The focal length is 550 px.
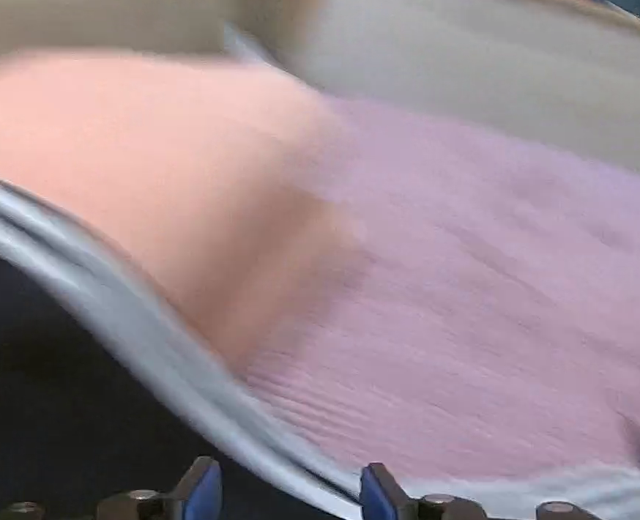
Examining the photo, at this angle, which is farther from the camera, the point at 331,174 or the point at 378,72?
the point at 378,72

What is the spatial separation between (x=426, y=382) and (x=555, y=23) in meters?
1.678

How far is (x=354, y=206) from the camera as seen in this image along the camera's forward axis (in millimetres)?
688

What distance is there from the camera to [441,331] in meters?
0.475

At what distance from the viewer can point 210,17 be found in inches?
54.88

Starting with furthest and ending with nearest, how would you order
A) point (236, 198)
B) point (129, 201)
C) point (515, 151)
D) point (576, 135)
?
point (576, 135)
point (515, 151)
point (236, 198)
point (129, 201)

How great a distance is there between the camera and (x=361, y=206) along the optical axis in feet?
2.246

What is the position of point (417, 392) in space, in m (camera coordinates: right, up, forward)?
(0.074, -0.099, 0.402)

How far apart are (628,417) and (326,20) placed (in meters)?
1.788

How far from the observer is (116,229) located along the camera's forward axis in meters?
0.301

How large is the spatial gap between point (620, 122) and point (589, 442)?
1634 mm

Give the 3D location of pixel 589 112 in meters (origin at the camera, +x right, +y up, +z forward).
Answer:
(0.915, 0.523, 1.672)

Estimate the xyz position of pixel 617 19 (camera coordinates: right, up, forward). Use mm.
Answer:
(1003, 840, 1536)

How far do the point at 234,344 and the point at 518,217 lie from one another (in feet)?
1.616

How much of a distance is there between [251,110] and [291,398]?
24.5 cm

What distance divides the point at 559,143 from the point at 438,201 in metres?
1.238

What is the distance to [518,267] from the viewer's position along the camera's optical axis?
0.601 metres

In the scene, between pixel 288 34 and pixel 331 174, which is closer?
pixel 331 174

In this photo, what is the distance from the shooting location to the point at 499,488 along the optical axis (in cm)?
32.8

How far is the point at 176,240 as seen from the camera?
0.337 meters

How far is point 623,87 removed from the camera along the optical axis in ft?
5.272

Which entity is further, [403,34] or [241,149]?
[403,34]

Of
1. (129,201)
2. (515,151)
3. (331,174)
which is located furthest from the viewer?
(515,151)
